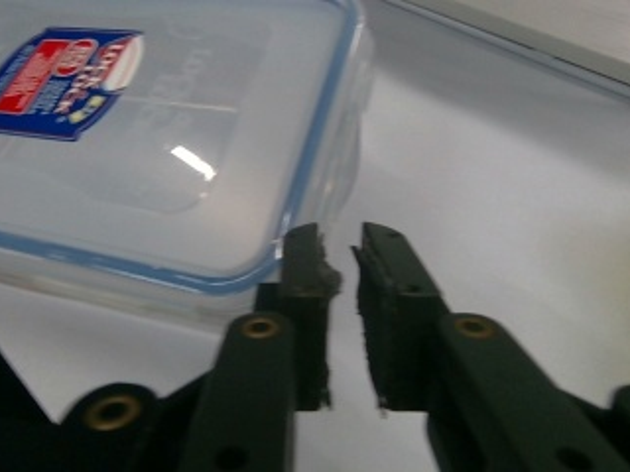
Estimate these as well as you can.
Operator: What's the camera depth reading for pixel (443, 95) (centimeters)? Tell me briefly.
Robot: Roughly 21.4 centimeters.
Operator: Need depth of pixel (125, 162) from the camera. I need it in centimeters. Tell me briefly.
Robot: Depth: 19.8 centimeters.
Operator: Which is the far one, pixel (60, 439) or pixel (508, 250)? Tell me briefly.
Robot: The farther one is pixel (508, 250).
Operator: At what distance from the camera does pixel (402, 201) appear (centimeters)? Tell me briefly.
Robot: I'd estimate 18.9 centimeters.
Operator: Would you say pixel (119, 158) lies more than 10 centimeters from where the camera is? Answer yes or no.
Robot: yes
Operator: Quick one: depth of pixel (495, 105) (centimeters)? Tell me briefly.
Robot: Estimated at 20.8 centimeters.
